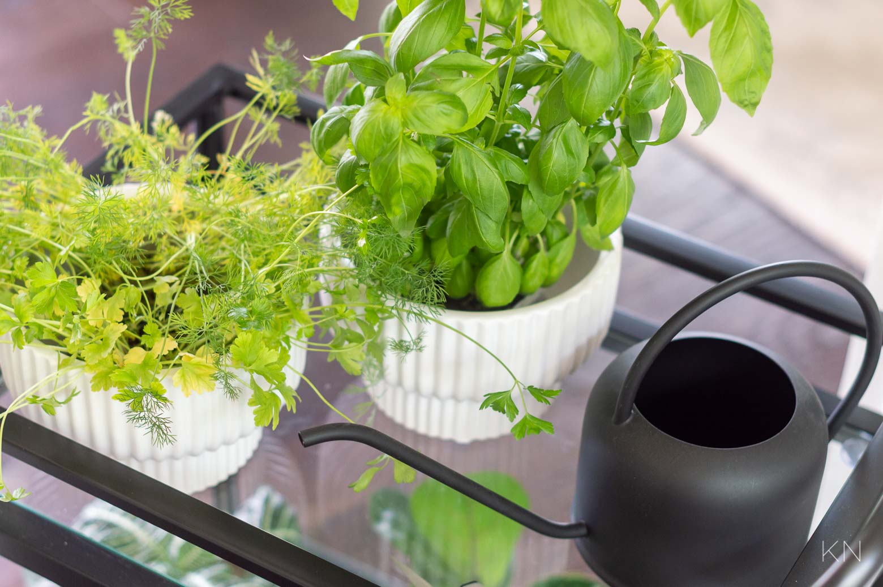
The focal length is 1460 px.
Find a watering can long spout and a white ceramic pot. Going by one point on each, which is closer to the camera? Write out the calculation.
Watering can long spout: pixel (441, 476), depth ~ 79.3 cm
White ceramic pot: pixel (513, 339), depth ~ 87.7 cm
Comparison: 79.3 < 87.7
Closer to the camera: watering can long spout
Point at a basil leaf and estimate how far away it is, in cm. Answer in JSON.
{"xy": [596, 82], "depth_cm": 73.7}
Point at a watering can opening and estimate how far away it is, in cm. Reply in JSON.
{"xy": [716, 392], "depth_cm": 86.5}
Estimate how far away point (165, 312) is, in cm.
85.8
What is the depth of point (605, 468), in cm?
80.6
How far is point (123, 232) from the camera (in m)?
0.845
